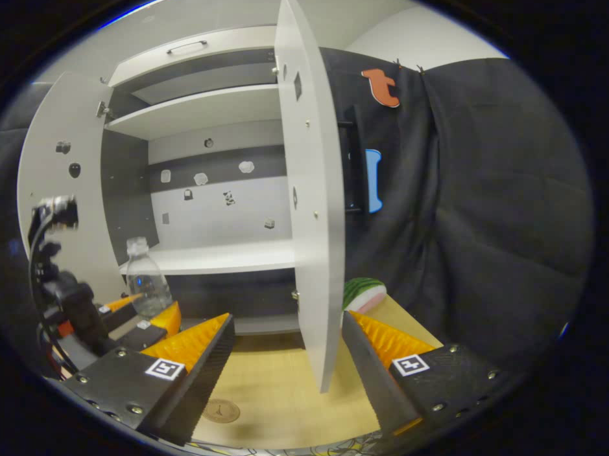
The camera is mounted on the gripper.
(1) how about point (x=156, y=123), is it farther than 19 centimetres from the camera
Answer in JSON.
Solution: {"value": true}
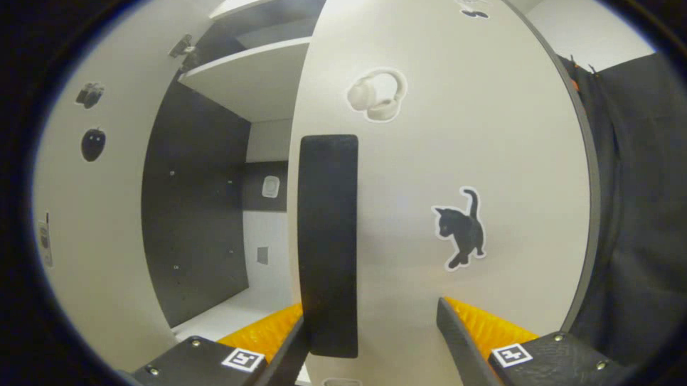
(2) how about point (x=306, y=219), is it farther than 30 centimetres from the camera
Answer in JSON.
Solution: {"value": false}
